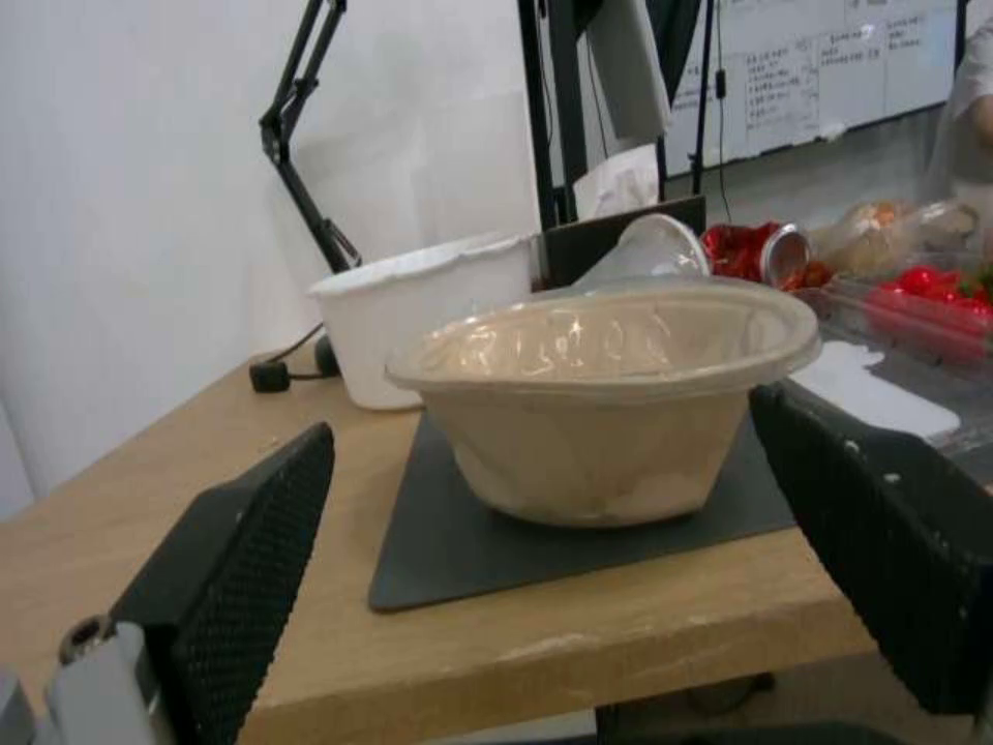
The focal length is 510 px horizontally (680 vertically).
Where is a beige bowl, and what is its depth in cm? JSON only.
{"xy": [600, 405], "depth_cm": 18.3}
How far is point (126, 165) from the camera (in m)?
0.757
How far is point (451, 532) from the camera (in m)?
0.254
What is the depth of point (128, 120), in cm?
74.5
